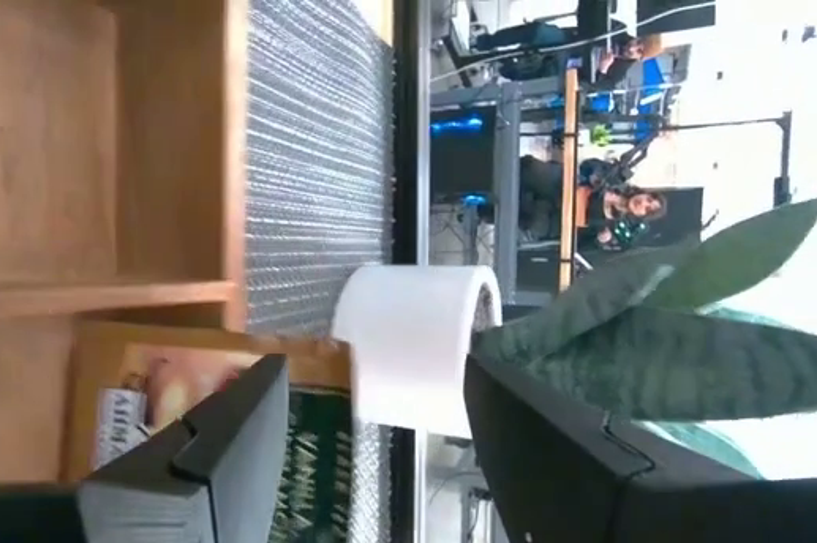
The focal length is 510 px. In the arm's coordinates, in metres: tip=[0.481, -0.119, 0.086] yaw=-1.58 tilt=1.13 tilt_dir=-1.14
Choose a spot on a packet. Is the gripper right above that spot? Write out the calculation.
Packet: pixel (138, 419)
Going straight down, the gripper lands at: (328, 368)
Gap right in the picture ≈ -0.014 m
Gap up in the picture ≈ -0.013 m
Picture right, in the arm's axes = (cos(yaw), sin(yaw)) = (cos(-1.58), sin(-1.58)) = (-0.009, -1.000)
Picture up, in the arm's axes = (-sin(yaw), cos(yaw)) = (1.000, -0.009)
Move = gap right * picture right + gap up * picture up = -0.014 * (-0.009, -1.000) + (-0.013) * (1.000, -0.009) = (-0.013, 0.014) m
New position = tip + move = (0.481, -0.119) + (-0.013, 0.014) = (0.468, -0.105) m
Length of the move = sqrt((-0.013)^2 + 0.014^2) = 0.019 m
Lined up (within 0.02 m)? 0.019 < 0.02, so yes
